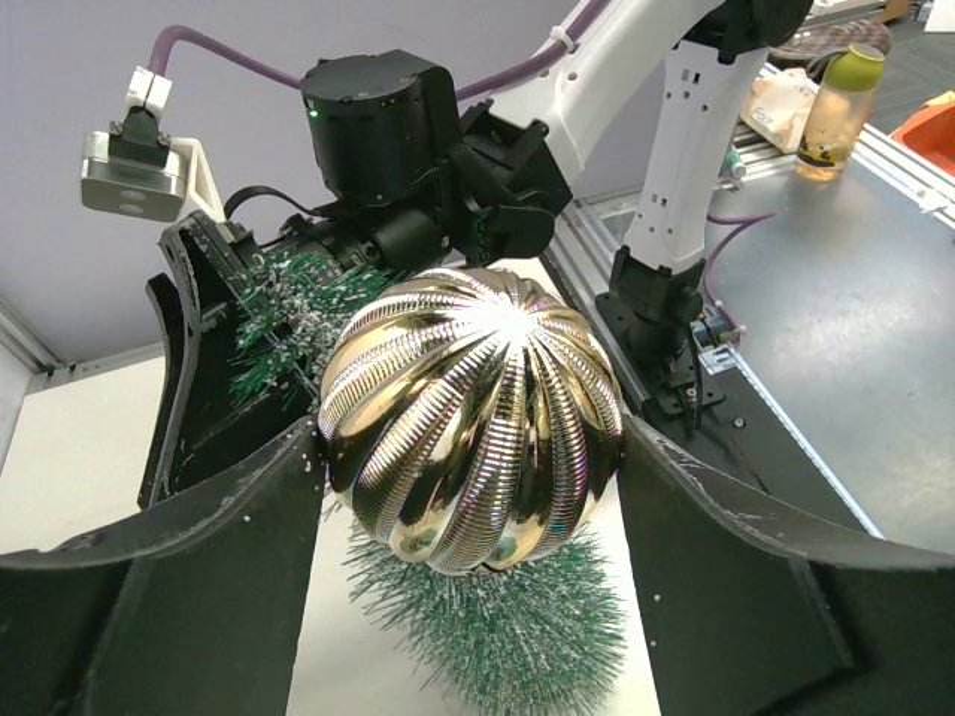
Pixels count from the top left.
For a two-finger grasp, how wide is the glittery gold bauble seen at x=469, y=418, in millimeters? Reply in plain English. The physical width of the glittery gold bauble seen at x=469, y=418 comes out to 71 millimeters.
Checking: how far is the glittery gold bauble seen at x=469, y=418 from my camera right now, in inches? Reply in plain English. From the viewpoint of this photo, the glittery gold bauble seen at x=469, y=418 is 5 inches away.
